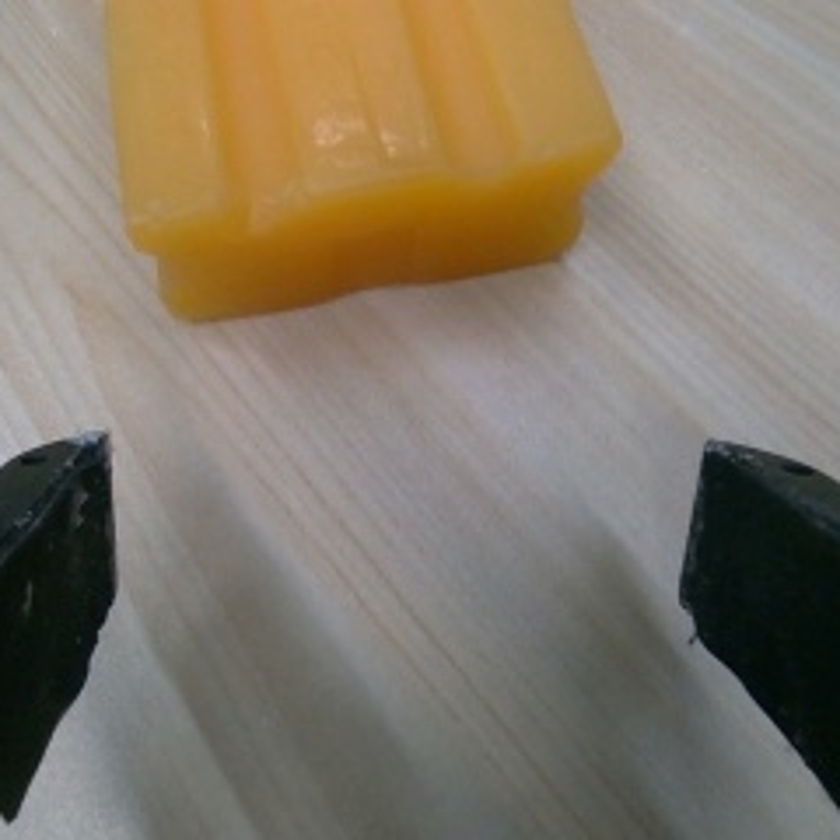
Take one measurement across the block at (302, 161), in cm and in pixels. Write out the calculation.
Actual span ≈ 7.2 cm
Edges: (120, 161), (610, 161)
Span in the image = 610 − 120 = 490 px
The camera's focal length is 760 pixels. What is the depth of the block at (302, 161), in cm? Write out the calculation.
Distance from the camera = focal length × actual span / span in the image = 760 × 7.2 / 490 = 11.2 cm
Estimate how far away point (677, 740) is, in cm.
11.3
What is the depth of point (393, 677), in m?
0.117
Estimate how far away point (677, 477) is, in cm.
12.6
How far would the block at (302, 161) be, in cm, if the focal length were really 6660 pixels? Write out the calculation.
Distance from the camera = focal length × actual span / span in the image = 6660 × 7.2 / 490 = 97.9 cm
